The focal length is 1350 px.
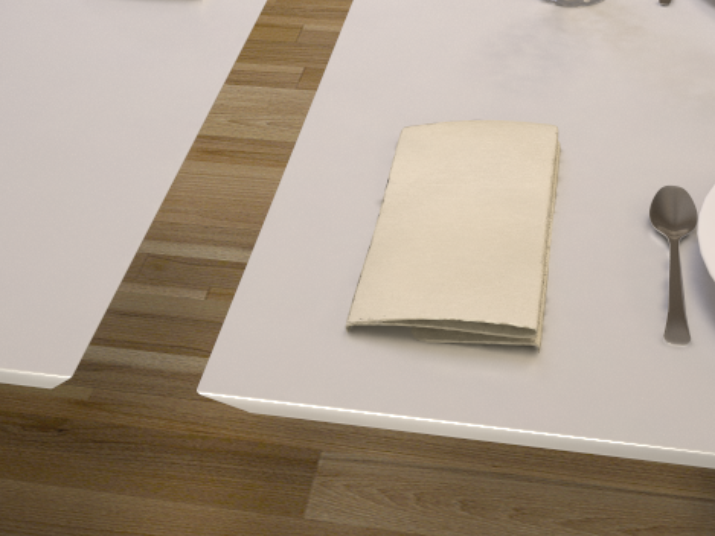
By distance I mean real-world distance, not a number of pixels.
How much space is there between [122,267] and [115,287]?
1.0 inches

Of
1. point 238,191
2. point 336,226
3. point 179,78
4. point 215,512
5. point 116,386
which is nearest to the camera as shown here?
point 336,226

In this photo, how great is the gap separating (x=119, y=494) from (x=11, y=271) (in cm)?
89

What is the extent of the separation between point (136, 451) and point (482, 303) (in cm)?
109

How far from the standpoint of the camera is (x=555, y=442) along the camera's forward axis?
0.95 m

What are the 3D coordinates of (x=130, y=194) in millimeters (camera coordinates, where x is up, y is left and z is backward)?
(63, 196, -1160)

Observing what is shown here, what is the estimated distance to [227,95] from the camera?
2.75 m

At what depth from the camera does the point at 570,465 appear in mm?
1942

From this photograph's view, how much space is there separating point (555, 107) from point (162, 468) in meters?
0.94

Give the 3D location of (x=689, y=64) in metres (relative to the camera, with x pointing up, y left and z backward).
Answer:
(0.20, -0.32, -1.31)

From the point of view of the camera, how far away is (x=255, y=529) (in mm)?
1863

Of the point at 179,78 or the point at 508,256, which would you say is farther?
the point at 179,78

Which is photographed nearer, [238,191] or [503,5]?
[503,5]

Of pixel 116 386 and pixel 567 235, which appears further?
pixel 116 386

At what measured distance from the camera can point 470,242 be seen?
3.51 ft

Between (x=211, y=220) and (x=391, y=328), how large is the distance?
56.4 inches

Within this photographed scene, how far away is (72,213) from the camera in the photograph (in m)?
1.14

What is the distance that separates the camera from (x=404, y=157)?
1174mm

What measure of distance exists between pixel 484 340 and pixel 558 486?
0.97 meters

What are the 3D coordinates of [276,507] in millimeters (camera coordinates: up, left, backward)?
(-324, 111, -1892)

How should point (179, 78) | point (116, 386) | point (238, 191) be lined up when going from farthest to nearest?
point (238, 191), point (116, 386), point (179, 78)

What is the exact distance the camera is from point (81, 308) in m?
1.04

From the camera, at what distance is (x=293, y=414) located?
0.99m
